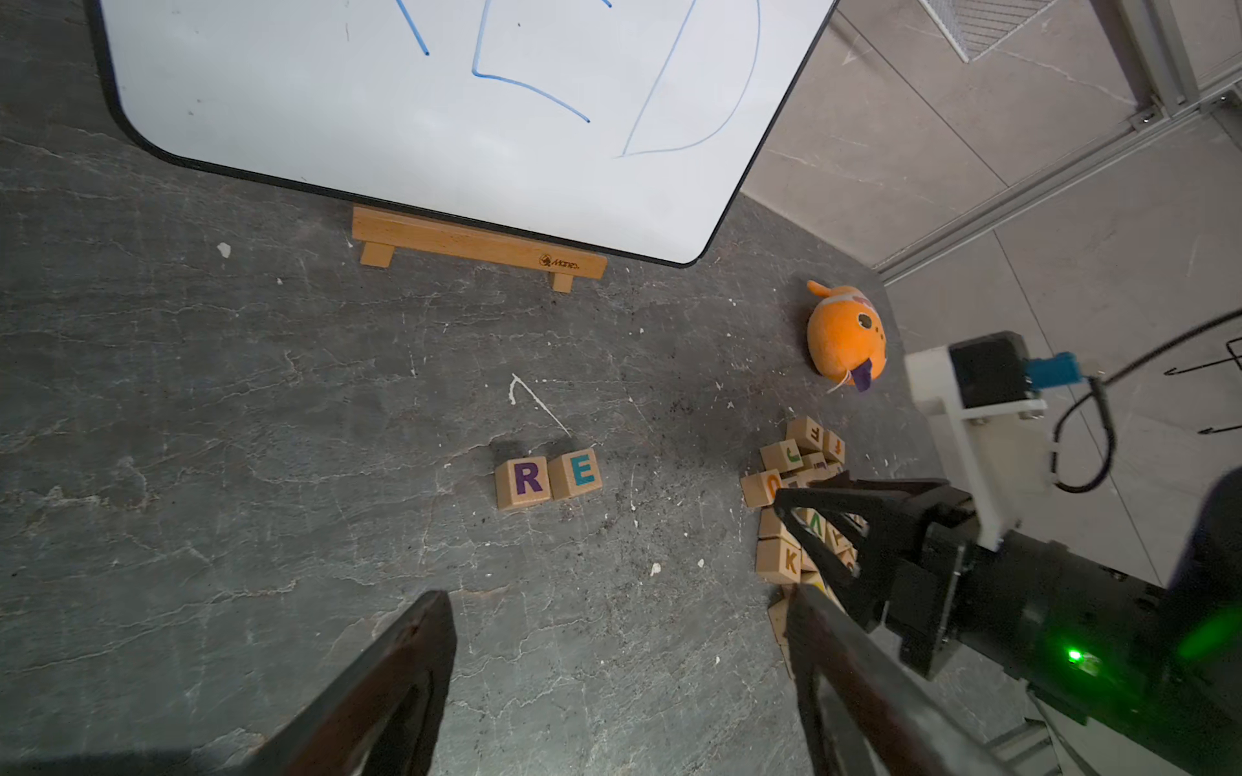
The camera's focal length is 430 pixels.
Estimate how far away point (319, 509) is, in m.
0.261
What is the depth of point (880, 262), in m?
0.889
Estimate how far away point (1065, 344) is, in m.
0.674
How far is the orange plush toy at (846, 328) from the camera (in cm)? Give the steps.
True span: about 12.2 cm
Opposite edges: (846, 286), (846, 383)
Span in pixels = 383 - 286 = 97 px
Depth = focal length * true span / span in pixels = 430 * 12.2 / 97 = 54.1 cm
